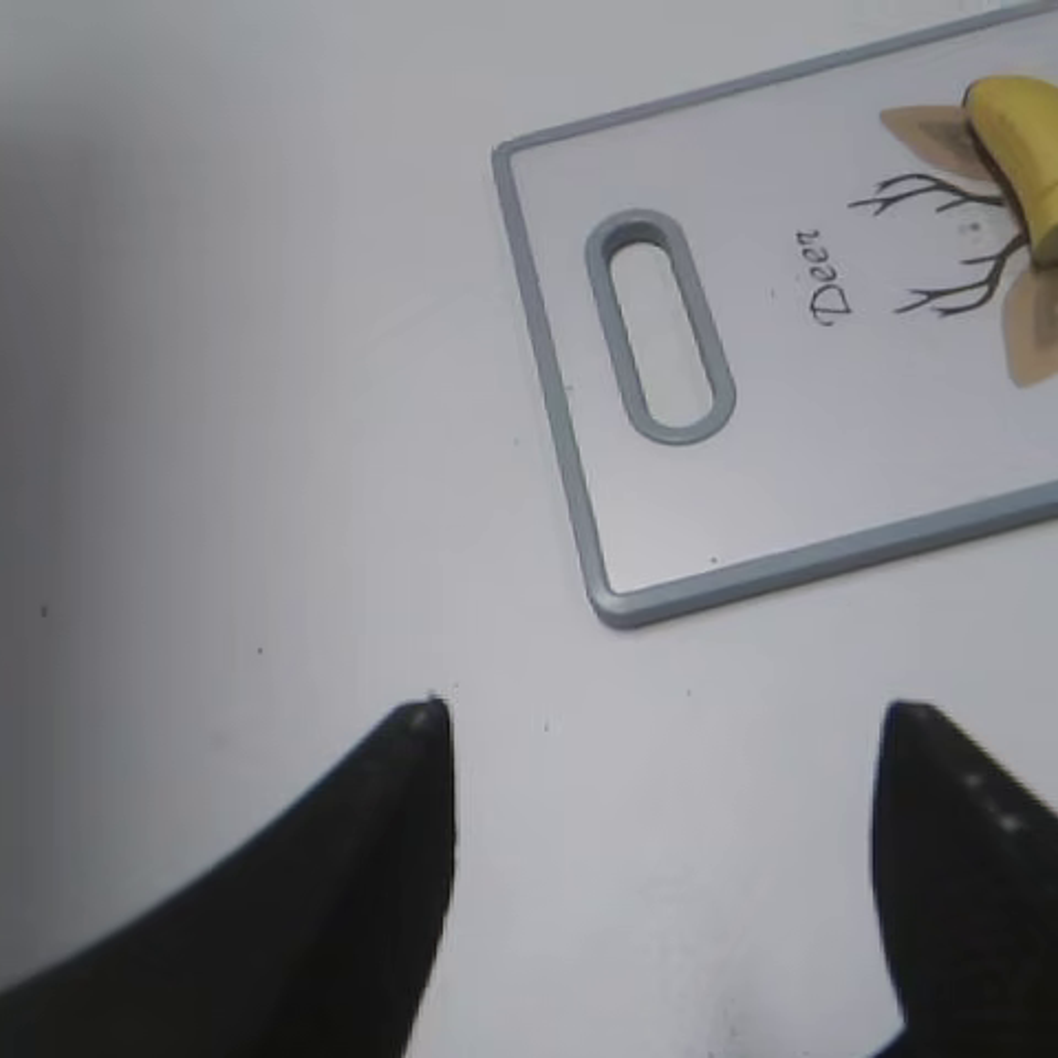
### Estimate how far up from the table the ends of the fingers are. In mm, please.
About 198 mm

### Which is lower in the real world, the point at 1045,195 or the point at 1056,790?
The point at 1056,790

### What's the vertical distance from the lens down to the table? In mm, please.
About 318 mm

